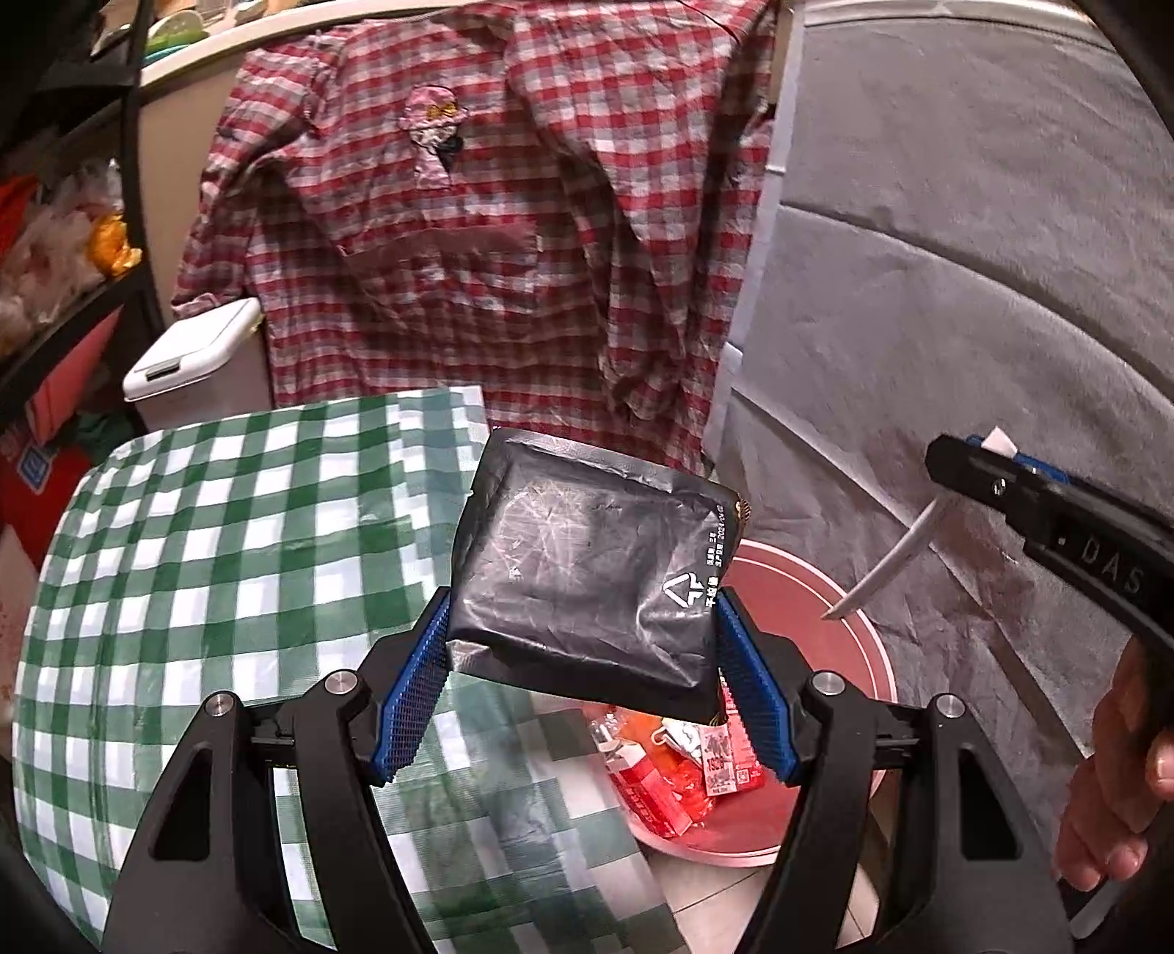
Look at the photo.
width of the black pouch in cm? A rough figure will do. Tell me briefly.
My estimate is 7 cm.
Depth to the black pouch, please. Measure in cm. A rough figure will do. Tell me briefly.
About 12 cm.
